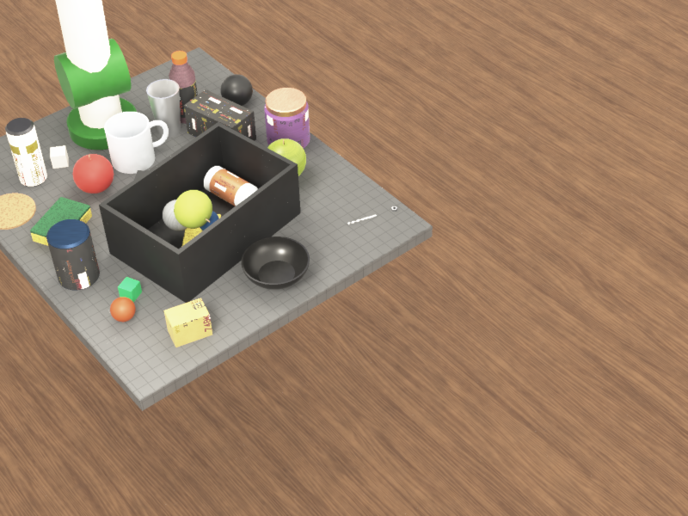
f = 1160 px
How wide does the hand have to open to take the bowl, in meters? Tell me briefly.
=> I'd estimate 0.12 meters.
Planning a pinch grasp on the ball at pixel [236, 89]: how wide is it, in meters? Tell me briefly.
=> Best guess: 0.06 meters.
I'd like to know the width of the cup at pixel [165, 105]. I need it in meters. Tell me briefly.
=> Somewhere near 0.05 meters.
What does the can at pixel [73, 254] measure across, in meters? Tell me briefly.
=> 0.07 meters or so.
